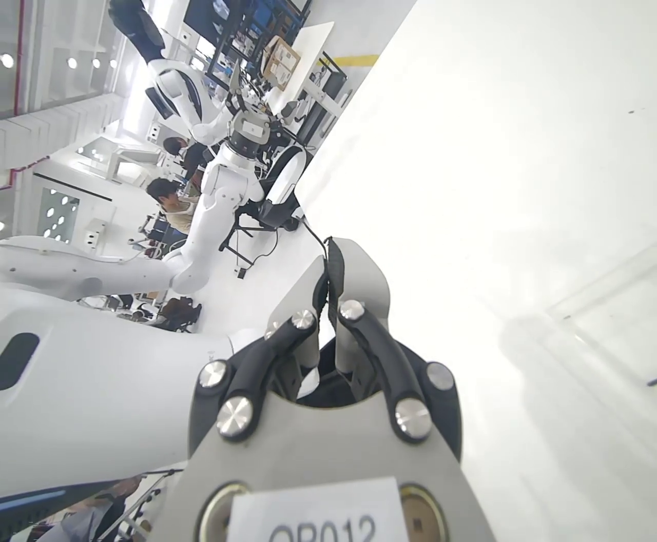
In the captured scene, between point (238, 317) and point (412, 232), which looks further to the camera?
point (238, 317)

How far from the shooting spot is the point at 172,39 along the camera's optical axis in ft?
13.233

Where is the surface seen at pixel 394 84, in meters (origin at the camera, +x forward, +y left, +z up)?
(0.493, -0.134, 0.376)

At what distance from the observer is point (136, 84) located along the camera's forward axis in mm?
4292

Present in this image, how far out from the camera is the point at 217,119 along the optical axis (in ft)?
4.510

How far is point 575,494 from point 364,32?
9.878ft

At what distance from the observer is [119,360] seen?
12.83 inches

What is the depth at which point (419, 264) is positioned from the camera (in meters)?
0.319

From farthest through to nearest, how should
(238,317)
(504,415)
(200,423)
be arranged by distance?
(238,317)
(504,415)
(200,423)

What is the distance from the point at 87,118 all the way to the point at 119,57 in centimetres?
129.0

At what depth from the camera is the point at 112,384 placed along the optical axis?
0.999 ft

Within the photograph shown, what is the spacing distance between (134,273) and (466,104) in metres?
0.738

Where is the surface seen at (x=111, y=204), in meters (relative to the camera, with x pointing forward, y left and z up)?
(4.334, 4.222, 1.064)

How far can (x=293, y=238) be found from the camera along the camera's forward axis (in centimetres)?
212.1

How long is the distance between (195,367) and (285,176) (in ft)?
5.373

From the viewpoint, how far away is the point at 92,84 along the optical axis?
418.5 centimetres

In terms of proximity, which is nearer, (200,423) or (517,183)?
(200,423)

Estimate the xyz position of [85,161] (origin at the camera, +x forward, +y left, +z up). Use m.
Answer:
(4.110, 4.499, 1.797)

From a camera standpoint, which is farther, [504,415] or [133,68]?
[133,68]

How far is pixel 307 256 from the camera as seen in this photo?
1861 mm

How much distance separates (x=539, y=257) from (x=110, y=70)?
6.894 meters

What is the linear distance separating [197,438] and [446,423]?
0.066 meters

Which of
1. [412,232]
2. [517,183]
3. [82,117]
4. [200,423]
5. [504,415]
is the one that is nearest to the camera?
[200,423]
